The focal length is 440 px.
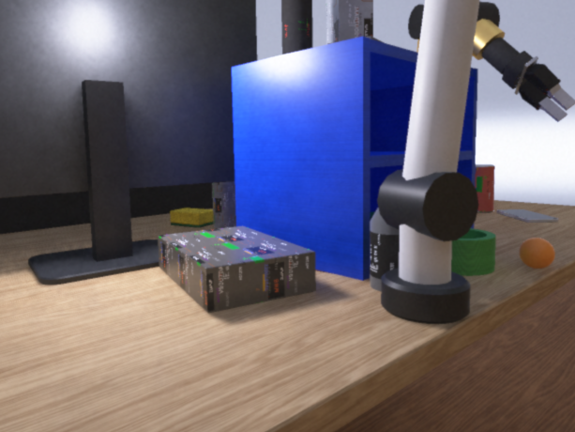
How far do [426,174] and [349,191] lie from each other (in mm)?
150

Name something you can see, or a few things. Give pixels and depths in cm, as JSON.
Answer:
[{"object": "ball", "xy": [537, 253], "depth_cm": 60.9}, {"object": "can", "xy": [224, 205], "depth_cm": 93.0}, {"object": "monitor", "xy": [71, 81], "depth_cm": 62.4}]

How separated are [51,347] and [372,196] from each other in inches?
28.15

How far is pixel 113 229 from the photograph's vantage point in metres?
0.66

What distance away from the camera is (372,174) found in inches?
37.62

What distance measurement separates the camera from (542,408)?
1718mm

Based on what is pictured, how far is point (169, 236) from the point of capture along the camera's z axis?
0.64 meters

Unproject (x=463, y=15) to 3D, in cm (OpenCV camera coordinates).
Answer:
(17.0, -19.3, 41.9)

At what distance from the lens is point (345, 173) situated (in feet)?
1.89

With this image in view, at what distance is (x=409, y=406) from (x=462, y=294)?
1469mm

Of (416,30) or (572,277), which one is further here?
(416,30)

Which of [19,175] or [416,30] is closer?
[19,175]

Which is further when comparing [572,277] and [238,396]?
[572,277]

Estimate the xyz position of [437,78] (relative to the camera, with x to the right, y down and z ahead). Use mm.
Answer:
(147, -135, 427)

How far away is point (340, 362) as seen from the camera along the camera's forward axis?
1.199 feet

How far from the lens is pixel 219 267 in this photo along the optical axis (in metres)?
0.47

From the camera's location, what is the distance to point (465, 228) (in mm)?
440

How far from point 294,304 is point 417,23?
91.6cm
